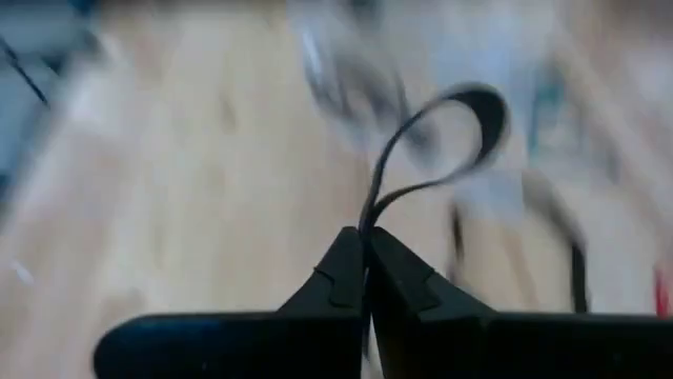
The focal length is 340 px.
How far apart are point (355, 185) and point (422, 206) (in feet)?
0.190

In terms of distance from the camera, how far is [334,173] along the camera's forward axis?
0.301 meters

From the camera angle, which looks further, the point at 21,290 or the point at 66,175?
the point at 66,175

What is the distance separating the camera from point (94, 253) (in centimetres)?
26.8

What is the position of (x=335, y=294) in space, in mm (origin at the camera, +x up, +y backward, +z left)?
(-20, -65, 0)

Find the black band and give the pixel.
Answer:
(370, 211)

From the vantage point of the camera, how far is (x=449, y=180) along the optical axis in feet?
0.959

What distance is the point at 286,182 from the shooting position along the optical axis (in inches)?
11.72

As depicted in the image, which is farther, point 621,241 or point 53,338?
point 621,241

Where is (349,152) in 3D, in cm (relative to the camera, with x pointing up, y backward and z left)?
(3.3, -31.3, -1.3)

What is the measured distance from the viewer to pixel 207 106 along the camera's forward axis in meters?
0.352

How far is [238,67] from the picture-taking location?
38.4 cm

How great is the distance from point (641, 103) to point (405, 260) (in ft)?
1.289

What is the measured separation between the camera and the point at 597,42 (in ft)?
1.263

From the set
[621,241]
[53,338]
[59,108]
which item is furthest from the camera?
[59,108]

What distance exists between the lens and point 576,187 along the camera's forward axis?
0.930 feet

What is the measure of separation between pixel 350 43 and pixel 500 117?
7.42 inches

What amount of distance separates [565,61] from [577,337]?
1.416ft
